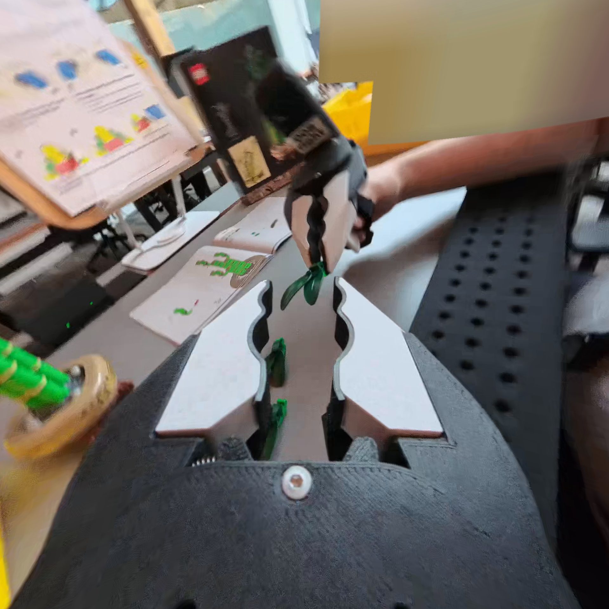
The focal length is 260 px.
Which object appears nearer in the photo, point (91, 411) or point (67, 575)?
point (67, 575)

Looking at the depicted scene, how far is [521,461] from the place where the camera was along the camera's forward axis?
143mm

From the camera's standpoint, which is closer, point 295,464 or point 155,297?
point 295,464

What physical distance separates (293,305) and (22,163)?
466 millimetres

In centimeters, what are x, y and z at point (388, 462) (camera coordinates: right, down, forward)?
(2.2, 4.1, 6.6)

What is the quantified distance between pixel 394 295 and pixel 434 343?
3.41 inches

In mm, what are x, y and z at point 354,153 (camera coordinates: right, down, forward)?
(48, -144, 243)

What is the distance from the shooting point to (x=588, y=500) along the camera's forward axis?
208 mm

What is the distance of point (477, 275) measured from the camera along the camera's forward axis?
9.33 inches

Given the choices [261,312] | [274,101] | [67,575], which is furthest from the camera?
[274,101]

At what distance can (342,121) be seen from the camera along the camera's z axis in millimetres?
555

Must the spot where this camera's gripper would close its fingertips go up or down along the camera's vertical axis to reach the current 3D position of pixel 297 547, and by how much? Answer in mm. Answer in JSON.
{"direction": "down", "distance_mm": 55}

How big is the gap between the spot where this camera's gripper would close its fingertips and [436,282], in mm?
159

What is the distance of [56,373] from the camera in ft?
0.847

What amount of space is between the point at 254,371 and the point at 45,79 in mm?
629

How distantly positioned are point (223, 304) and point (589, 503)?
414 mm

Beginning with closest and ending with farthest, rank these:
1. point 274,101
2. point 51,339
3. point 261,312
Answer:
point 261,312
point 274,101
point 51,339

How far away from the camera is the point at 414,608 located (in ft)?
0.121

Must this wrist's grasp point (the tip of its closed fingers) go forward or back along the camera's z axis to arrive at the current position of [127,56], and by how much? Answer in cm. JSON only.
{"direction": "forward", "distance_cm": 31.7}

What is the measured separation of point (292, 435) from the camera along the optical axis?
210 mm

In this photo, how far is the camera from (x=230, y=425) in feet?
0.218

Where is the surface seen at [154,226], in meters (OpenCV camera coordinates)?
(-1.151, -0.601, 1.966)

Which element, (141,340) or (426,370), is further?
(141,340)

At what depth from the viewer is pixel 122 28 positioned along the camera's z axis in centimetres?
311.5

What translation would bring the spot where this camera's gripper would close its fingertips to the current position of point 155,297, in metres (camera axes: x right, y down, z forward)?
(-0.256, 0.003, 0.286)

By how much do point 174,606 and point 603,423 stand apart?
0.277 m
